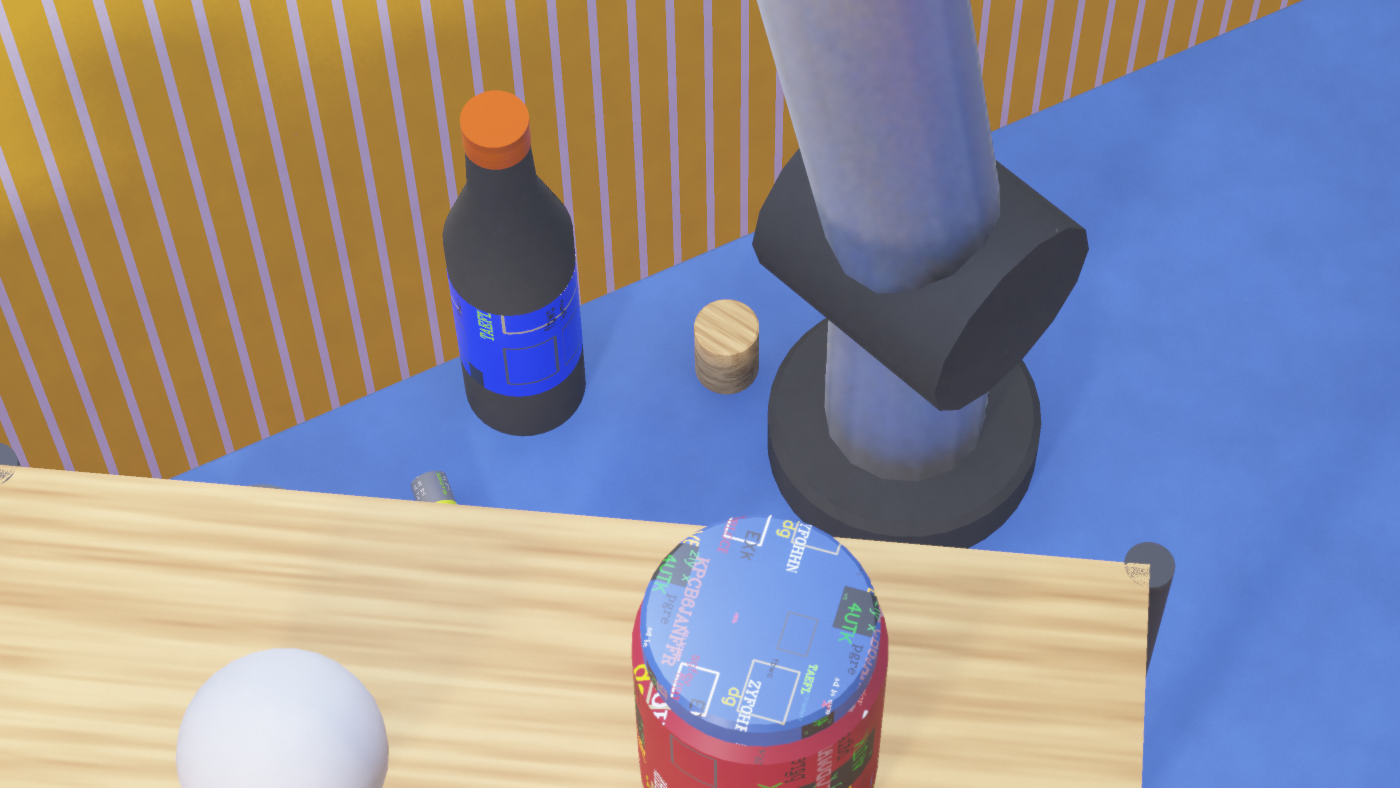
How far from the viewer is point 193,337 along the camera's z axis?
2117 mm

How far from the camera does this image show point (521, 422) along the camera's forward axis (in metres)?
1.545

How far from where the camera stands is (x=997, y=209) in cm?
133.4

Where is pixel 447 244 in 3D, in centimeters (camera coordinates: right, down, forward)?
(-11.5, -6.8, 144.4)

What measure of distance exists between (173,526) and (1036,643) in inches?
12.67

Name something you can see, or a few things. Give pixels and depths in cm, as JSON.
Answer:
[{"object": "jar", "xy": [759, 661], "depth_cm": 101.8}, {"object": "cylinder", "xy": [726, 346], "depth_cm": 153.5}]

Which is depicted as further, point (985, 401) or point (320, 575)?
point (985, 401)

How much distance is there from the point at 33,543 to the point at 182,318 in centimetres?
92.8

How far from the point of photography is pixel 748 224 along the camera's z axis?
7.658 ft

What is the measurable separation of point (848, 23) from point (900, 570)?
7.99 inches

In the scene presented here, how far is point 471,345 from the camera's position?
1497mm

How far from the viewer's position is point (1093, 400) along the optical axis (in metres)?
1.564

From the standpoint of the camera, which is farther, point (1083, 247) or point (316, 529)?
point (1083, 247)

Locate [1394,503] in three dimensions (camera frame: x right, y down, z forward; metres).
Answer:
(0.336, 0.053, 1.534)

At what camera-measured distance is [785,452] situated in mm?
1512

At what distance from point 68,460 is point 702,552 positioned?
3.975ft

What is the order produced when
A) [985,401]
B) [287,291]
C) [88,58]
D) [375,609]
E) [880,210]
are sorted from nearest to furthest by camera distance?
1. [375,609]
2. [880,210]
3. [985,401]
4. [88,58]
5. [287,291]

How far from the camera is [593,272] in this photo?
2288 mm
